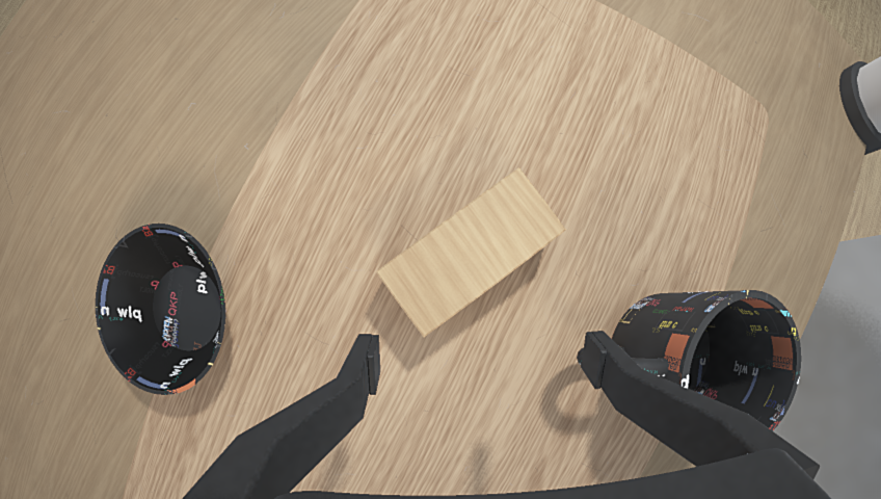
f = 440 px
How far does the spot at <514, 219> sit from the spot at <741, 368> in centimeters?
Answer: about 16.9 cm
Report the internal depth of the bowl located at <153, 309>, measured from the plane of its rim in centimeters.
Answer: about 3.8 cm
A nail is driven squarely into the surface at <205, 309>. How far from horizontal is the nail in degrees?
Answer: about 90°
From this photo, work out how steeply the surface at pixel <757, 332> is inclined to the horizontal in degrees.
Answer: about 90°
